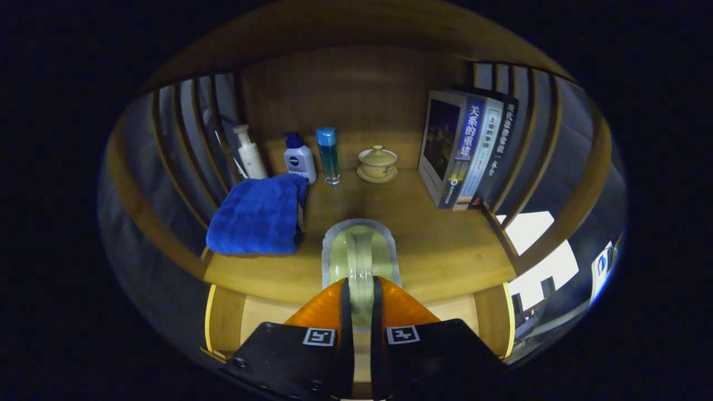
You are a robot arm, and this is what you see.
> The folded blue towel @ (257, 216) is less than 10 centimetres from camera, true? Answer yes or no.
no
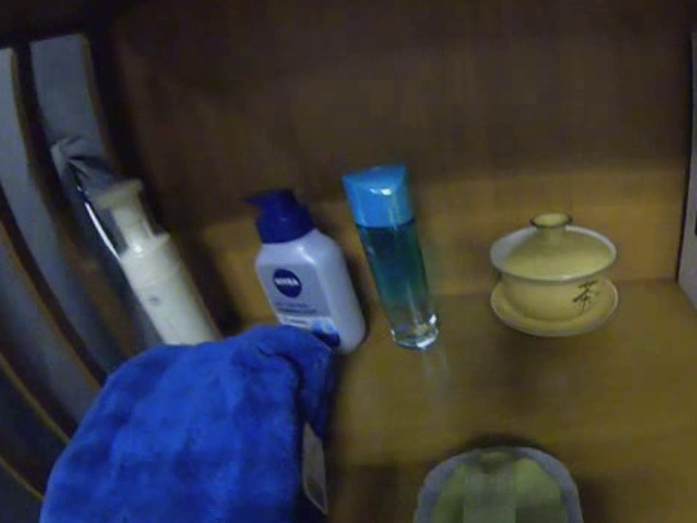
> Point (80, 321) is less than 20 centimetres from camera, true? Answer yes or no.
no
